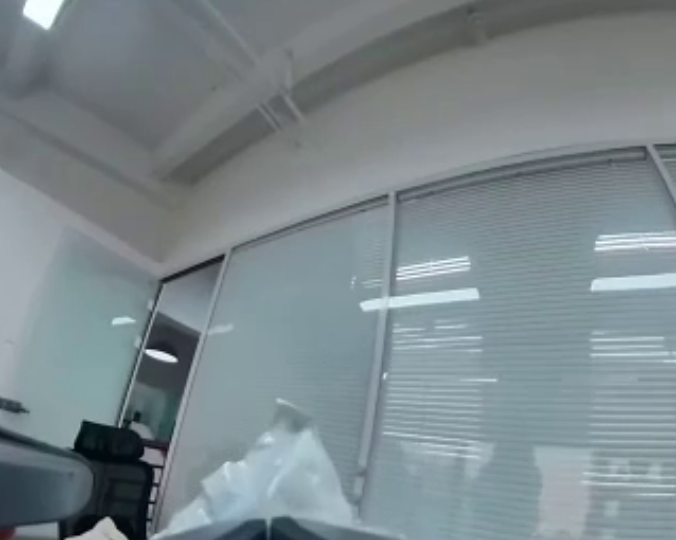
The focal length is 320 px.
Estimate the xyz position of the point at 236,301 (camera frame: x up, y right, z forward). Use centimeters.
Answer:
(-16.2, -55.8, 171.1)

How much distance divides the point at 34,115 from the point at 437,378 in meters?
3.252

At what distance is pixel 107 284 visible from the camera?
205.8 cm

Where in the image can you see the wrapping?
(272, 466)

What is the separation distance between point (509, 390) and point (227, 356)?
4.109ft

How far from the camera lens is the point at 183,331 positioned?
6.838ft

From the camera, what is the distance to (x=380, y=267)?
1.352 m

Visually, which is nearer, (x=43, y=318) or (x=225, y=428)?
(x=225, y=428)

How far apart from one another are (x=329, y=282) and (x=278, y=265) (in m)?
0.372

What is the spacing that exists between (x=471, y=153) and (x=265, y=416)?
144.4 centimetres

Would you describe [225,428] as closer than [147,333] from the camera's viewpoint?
Yes

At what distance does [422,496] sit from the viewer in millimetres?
789

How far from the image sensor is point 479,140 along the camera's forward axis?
1.456 metres

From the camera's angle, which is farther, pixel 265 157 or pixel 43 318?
pixel 265 157

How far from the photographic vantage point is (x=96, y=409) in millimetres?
1714

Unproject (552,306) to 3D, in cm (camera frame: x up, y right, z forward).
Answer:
(-7.7, 66.1, 94.1)

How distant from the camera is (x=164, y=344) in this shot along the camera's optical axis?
2.121 meters

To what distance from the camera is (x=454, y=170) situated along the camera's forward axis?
55.19 inches
